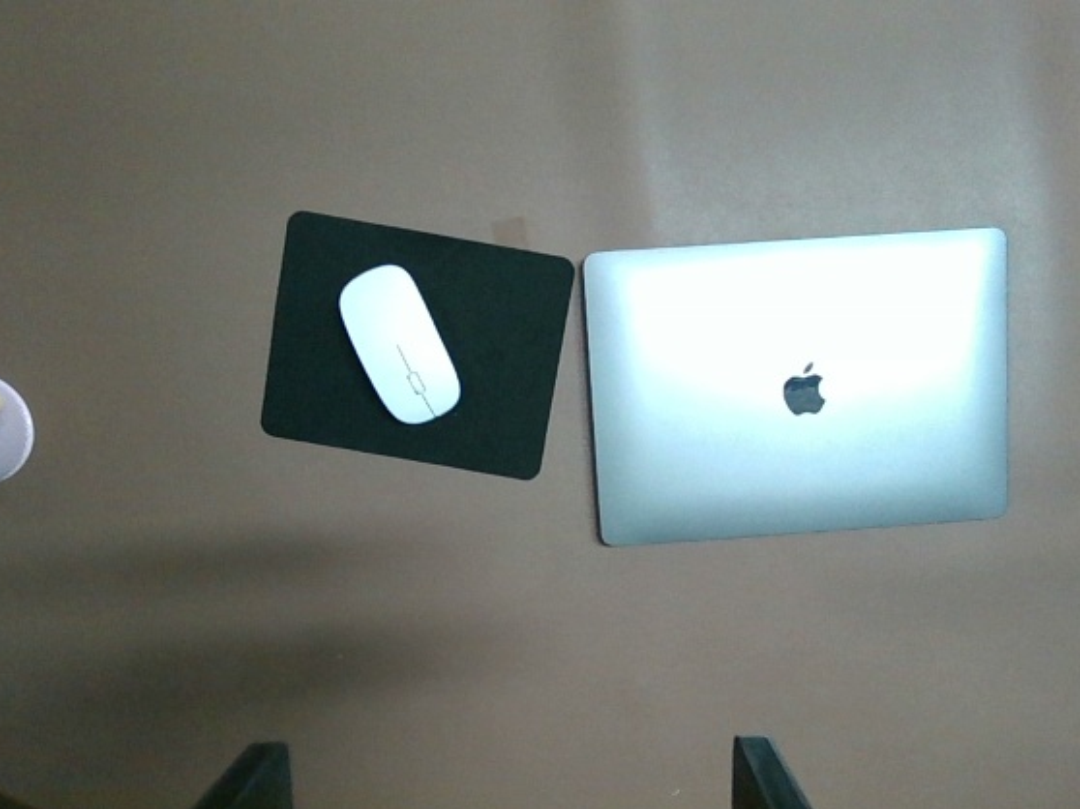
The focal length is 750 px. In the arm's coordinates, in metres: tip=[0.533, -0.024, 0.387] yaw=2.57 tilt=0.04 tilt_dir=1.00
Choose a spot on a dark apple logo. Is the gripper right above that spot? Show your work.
Dark apple logo: pixel (804, 391)
Going straight down, the gripper lands at: (550, 491)
Gap right in the picture ≈ 0.185 m
Gap up in the picture ≈ 0.069 m
Picture right, in the arm's axes = (cos(yaw), sin(yaw)) = (cos(2.57), sin(2.57)) = (-0.841, 0.541)
Picture up, in the arm's axes = (-sin(yaw), cos(yaw)) = (-0.541, -0.841)
Move = gap right · picture right + gap up · picture up = 0.185 · (-0.841, 0.541) + 0.069 · (-0.541, -0.841) = (-0.193, 0.042) m
Goal = tip + move = (0.533, -0.024) + (-0.193, 0.042) = (0.340, 0.018) m
Length of the move = √((-0.193)² + 0.042²) = 0.198 m
Lined up (within 0.02 m)? 0.198 ≥ 0.02, so no
